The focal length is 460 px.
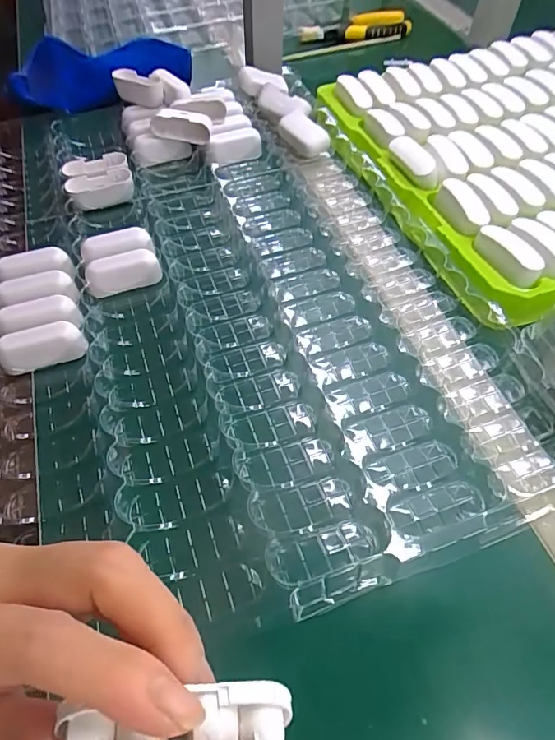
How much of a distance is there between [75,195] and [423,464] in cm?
40.2

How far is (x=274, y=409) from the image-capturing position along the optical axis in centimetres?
33.9

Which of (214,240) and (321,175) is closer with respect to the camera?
(214,240)

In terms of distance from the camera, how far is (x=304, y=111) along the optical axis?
0.538 m

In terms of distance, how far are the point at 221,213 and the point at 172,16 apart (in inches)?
18.96

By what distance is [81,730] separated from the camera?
0.111 metres

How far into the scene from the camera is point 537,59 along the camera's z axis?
22.97 inches

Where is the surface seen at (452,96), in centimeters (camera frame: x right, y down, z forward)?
(19.9, -31.1, 54.0)

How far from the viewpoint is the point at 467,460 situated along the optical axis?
0.314 meters

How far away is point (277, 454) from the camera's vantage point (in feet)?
1.043

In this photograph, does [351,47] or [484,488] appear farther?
[351,47]

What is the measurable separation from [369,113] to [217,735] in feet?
1.886

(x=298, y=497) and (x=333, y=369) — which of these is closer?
(x=298, y=497)

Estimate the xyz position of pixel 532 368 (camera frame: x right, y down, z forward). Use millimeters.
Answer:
(198, 0, 366)

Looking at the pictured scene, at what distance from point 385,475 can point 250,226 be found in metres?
0.279

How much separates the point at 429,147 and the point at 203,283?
284 millimetres

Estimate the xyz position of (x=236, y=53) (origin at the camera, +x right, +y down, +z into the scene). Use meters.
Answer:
(-0.063, -0.476, 0.702)

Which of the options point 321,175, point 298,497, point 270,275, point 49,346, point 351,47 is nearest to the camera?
point 298,497

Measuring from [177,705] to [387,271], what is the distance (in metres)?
0.375

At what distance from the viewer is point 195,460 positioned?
1.038 ft

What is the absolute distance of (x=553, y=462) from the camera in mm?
312

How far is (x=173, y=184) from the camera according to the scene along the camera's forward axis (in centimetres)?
49.4

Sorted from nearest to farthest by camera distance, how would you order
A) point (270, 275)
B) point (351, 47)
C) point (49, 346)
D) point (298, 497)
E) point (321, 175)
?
1. point (298, 497)
2. point (49, 346)
3. point (270, 275)
4. point (321, 175)
5. point (351, 47)
